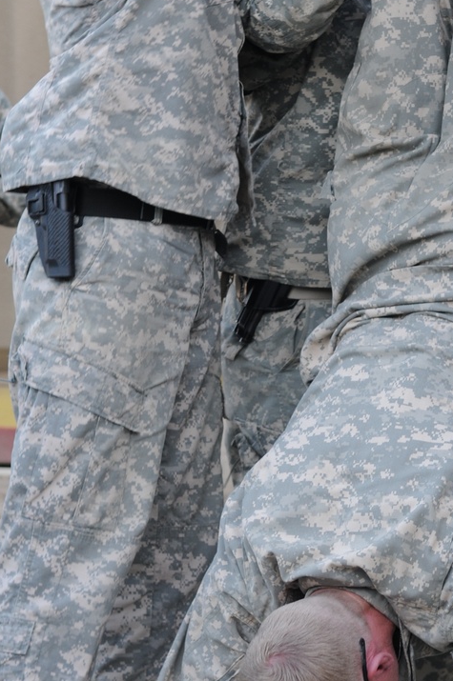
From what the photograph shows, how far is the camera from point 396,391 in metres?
2.20

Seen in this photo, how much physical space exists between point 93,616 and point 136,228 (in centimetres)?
60

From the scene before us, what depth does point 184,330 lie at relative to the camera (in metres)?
2.47

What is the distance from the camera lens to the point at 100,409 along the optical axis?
237cm

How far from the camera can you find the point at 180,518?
2596 mm

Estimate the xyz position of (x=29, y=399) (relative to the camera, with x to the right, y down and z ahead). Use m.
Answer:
(-0.31, 0.09, 2.42)

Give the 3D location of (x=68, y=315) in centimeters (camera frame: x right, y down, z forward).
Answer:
(-24, -4, 239)

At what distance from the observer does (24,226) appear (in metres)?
2.57

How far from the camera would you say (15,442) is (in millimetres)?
2445

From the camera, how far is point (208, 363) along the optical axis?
2556mm

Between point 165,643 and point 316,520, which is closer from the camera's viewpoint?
point 316,520

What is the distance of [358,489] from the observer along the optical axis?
210 centimetres

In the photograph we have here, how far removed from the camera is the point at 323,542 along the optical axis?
6.81 feet

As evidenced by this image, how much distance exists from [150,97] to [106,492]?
0.62m

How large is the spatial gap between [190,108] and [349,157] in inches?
11.2

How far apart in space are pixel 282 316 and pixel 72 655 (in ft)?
2.42

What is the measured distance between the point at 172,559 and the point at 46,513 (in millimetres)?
306

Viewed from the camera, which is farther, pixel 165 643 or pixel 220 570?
pixel 165 643

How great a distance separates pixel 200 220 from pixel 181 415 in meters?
0.32

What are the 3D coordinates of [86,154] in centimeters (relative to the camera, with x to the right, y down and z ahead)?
(-22, -29, 238)
